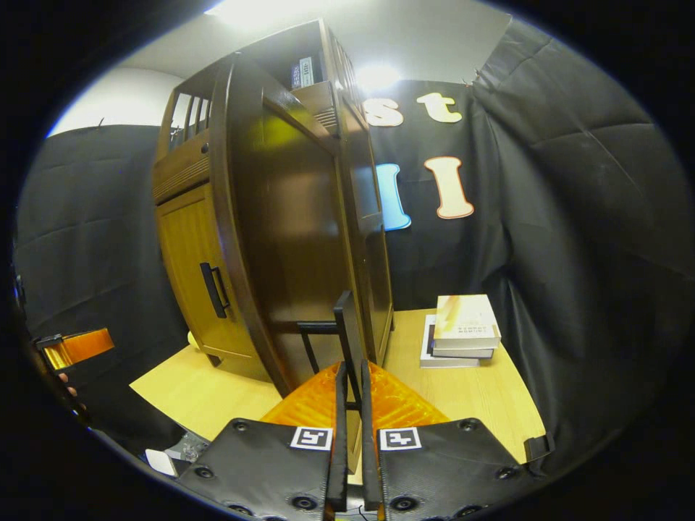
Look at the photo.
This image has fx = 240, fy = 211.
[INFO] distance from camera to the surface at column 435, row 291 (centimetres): 92.7
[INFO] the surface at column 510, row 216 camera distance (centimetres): 73.9
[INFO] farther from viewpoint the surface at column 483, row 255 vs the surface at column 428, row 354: surface at column 483, row 255
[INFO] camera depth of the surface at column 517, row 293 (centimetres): 75.5
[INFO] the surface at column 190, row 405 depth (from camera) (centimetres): 39.7
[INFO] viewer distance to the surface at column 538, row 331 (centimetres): 63.4
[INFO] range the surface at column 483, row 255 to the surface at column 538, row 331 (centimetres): 43.9
